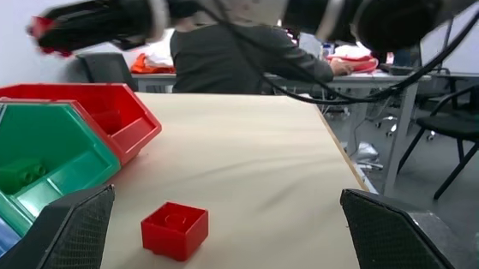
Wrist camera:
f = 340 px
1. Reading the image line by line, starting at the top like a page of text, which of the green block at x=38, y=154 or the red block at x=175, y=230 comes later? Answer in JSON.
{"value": "the red block"}
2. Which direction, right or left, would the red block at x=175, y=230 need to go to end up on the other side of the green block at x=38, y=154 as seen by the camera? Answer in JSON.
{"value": "left"}
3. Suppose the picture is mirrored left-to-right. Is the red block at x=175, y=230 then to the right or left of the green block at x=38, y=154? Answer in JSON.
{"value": "left"}
